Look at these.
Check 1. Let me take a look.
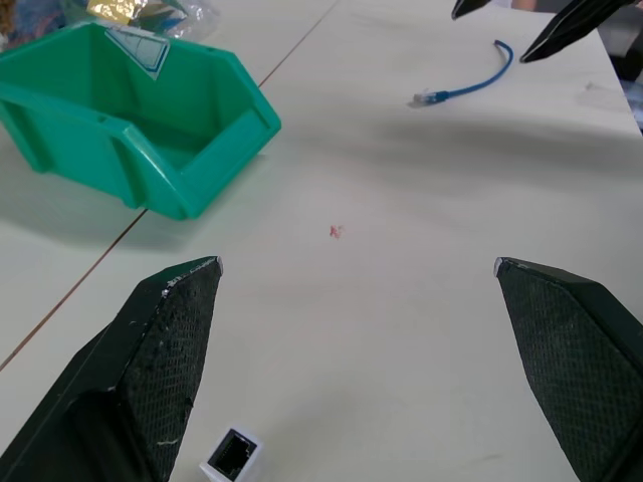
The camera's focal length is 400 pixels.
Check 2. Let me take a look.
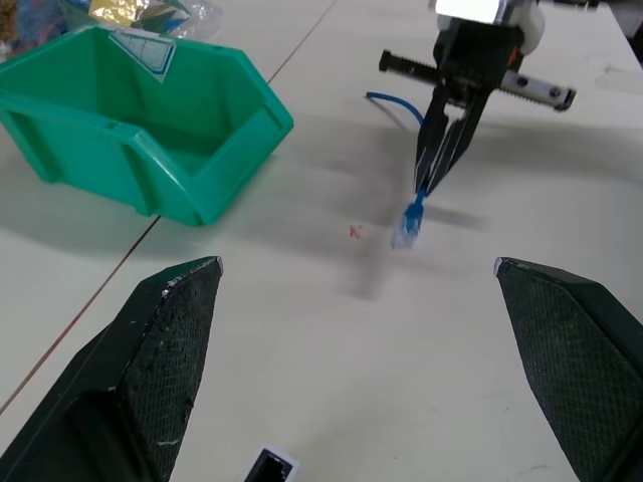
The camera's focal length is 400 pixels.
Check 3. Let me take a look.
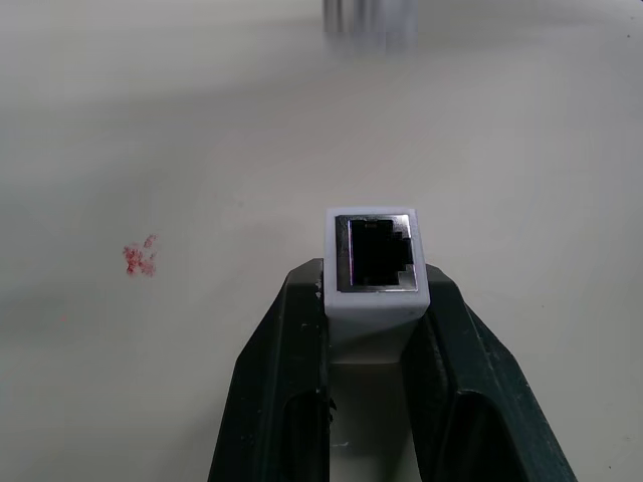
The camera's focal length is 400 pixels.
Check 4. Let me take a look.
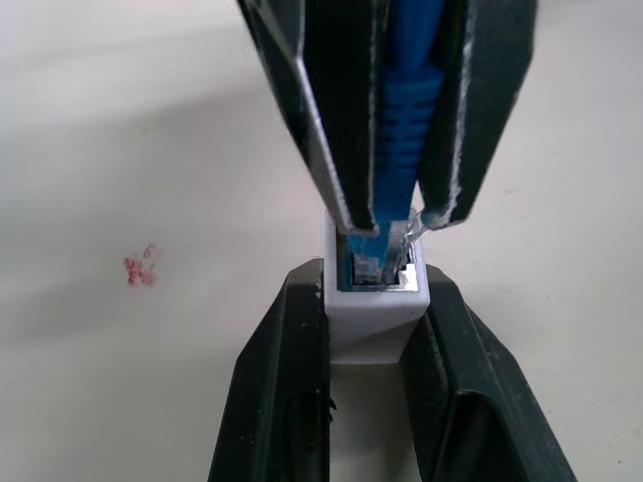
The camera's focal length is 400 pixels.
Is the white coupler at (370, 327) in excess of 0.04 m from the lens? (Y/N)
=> Y
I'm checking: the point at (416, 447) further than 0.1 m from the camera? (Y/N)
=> N
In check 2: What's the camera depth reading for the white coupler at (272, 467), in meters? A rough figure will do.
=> 0.15
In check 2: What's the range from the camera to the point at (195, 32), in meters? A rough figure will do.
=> 0.43
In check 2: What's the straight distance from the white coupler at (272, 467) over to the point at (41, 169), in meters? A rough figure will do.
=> 0.25
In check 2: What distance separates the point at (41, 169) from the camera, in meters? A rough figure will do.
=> 0.27
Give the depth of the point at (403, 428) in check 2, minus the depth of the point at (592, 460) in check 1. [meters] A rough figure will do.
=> 0.11
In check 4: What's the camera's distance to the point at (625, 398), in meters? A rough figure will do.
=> 0.09
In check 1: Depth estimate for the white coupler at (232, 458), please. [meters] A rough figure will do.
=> 0.16
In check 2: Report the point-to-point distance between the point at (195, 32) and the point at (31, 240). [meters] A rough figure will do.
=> 0.30
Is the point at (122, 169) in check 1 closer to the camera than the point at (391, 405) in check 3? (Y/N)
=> N
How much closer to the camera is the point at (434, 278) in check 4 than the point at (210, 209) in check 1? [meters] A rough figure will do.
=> 0.20
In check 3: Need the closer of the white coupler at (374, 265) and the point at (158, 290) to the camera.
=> white coupler at (374, 265)
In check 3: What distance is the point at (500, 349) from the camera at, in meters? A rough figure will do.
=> 0.07
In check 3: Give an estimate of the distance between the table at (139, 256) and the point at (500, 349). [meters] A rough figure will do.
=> 0.09
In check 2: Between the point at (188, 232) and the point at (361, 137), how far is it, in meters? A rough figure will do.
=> 0.16
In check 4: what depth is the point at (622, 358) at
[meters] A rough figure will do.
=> 0.09
